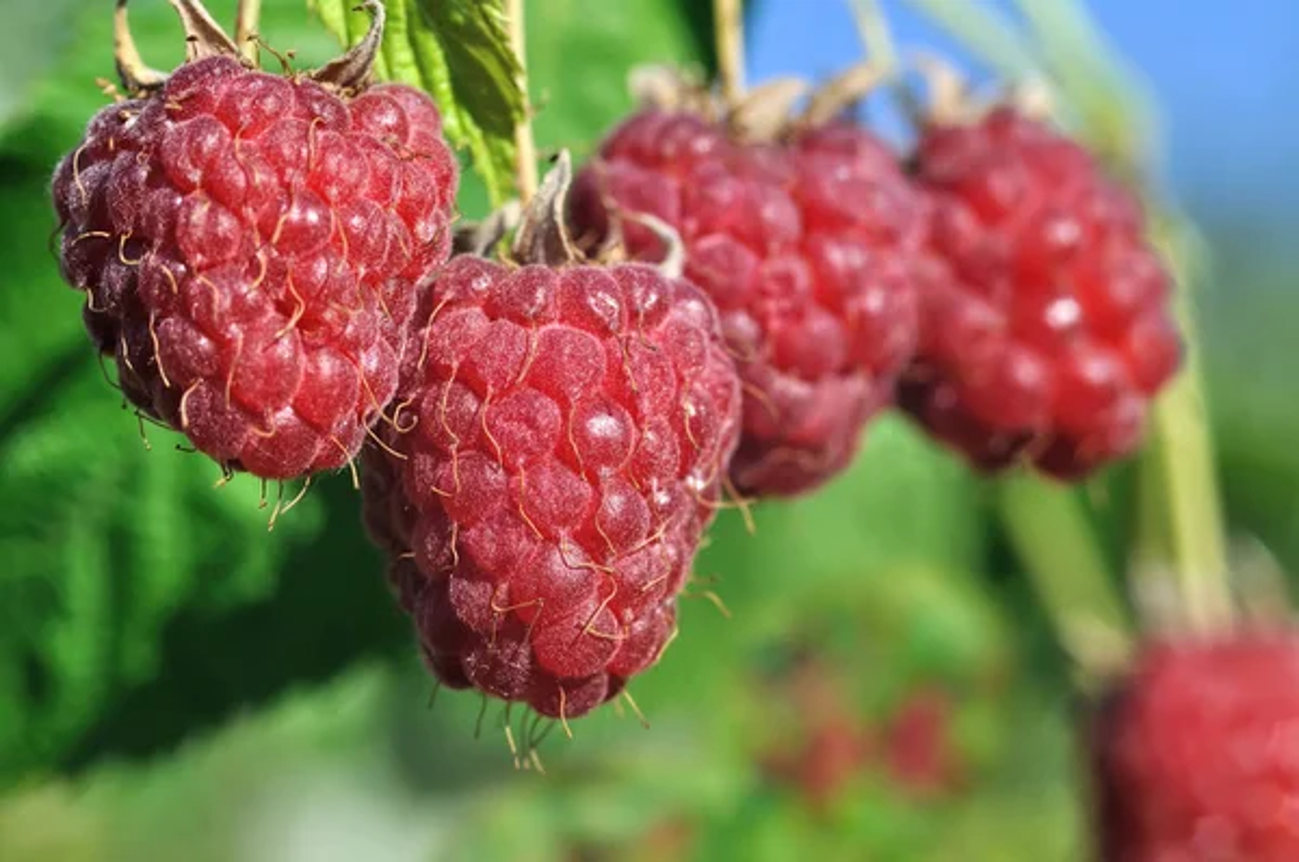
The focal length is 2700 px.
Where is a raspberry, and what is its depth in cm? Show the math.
Location: (256, 256)
Opposite edges: (247, 70), (269, 477)
Apparent size = √((269 - 247)² + (477 - 70)²) = 408 px
Actual size ≈ 2.1 cm
Distance = focal length × actual size / apparent size = 2700 × 2.1 / 408 = 13.9 cm
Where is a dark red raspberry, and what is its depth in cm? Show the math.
Location: (550, 473)
Opposite edges: (503, 698), (594, 269)
Apparent size = √((594 - 503)² + (698 - 269)²) = 439 px
Actual size ≈ 2.3 cm
Distance = focal length × actual size / apparent size = 2700 × 2.3 / 439 = 14.1 cm
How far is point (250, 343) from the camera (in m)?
0.135
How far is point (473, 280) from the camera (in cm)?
14.5
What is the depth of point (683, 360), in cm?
14.7
